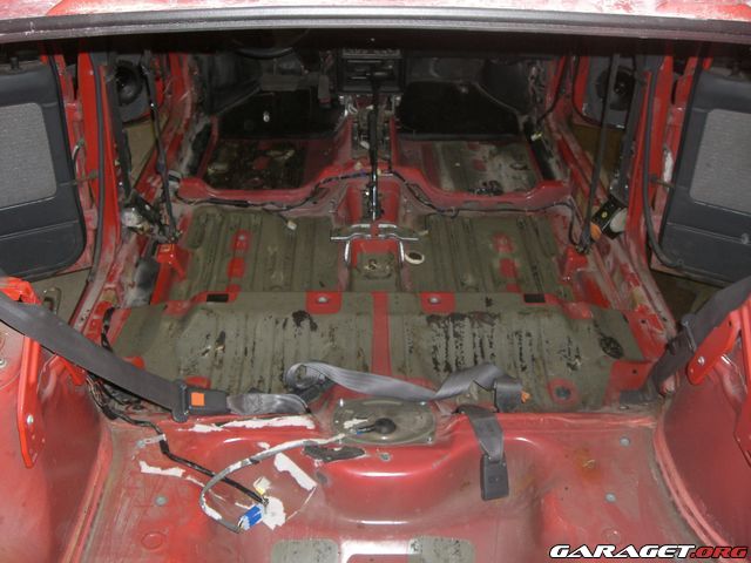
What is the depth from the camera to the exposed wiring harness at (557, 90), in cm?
282.0
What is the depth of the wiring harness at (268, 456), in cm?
138.5
